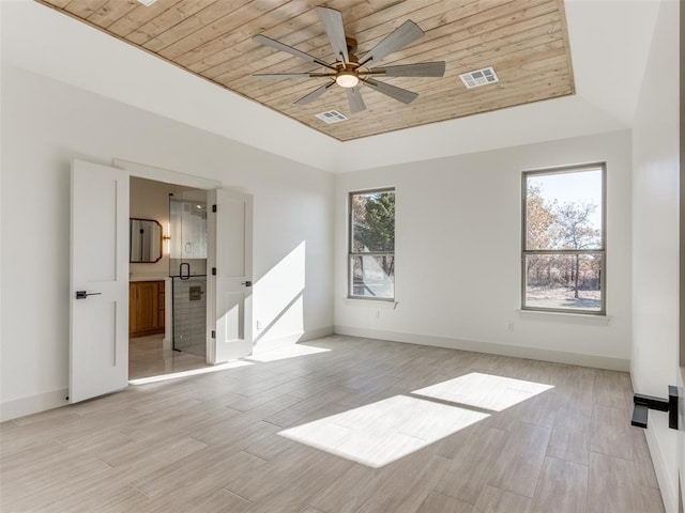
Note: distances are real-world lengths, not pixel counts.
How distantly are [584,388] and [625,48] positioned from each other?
3.29 metres

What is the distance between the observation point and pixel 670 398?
0.97m

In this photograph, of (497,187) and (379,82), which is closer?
(379,82)

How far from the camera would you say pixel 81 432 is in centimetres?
296

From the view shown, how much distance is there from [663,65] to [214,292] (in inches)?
187

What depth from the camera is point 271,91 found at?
4.43 metres

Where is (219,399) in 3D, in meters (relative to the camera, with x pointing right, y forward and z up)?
(-1.20, 3.70, -1.40)

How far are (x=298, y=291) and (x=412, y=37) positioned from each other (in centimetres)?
441

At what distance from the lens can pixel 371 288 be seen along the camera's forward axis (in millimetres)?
6816

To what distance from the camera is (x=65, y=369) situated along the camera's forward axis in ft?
11.6

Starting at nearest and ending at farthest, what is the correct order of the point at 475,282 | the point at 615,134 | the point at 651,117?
the point at 651,117
the point at 615,134
the point at 475,282

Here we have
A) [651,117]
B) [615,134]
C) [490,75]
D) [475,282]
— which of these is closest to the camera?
[651,117]

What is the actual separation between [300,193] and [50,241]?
363cm

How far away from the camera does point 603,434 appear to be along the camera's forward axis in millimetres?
2979

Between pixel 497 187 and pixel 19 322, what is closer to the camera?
pixel 19 322

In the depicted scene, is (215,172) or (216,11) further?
(215,172)

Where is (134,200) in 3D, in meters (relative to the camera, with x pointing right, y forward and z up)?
(-3.82, 6.91, 1.03)

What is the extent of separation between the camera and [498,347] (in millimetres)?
5484

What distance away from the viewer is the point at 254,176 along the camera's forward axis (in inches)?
218

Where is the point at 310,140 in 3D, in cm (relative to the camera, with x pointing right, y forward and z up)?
(-51, 603, 186)

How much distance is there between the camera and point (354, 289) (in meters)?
7.04

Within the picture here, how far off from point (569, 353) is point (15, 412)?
603 cm

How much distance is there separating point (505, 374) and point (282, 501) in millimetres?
3329
